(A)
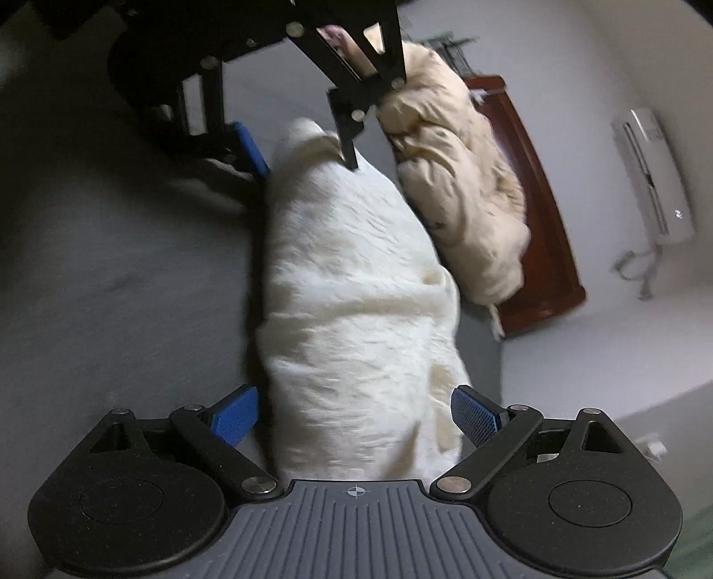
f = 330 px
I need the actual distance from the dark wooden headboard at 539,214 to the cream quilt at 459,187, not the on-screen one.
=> 1.39 meters
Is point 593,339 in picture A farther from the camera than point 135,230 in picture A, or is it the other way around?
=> Point 593,339 in picture A
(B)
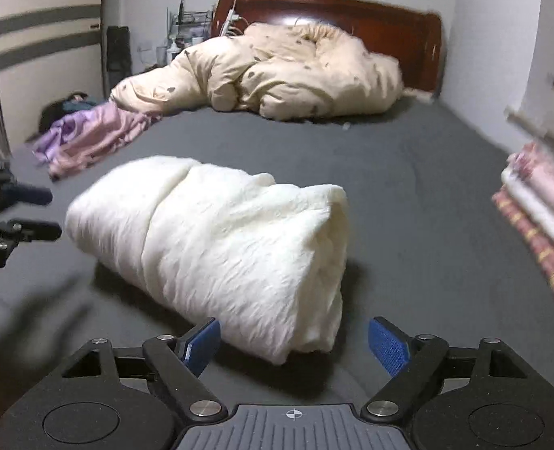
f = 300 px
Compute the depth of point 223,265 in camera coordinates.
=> 0.19 meters
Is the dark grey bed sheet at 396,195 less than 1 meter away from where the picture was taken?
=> Yep
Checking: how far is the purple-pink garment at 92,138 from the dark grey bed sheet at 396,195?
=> 0.59 meters
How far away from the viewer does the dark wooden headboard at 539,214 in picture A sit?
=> 1.63 meters
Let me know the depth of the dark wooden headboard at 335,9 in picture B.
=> 1.57 meters
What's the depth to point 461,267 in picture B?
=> 0.32 meters
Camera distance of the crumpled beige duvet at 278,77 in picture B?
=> 0.72 meters
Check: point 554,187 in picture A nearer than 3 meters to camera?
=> Yep
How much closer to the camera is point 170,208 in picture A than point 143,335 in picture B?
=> 0.10 meters
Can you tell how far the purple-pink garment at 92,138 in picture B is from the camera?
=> 0.52 meters
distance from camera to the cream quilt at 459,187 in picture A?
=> 0.57 meters
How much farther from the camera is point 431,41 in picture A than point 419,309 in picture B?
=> 1.37 meters
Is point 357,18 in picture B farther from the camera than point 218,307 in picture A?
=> Yep
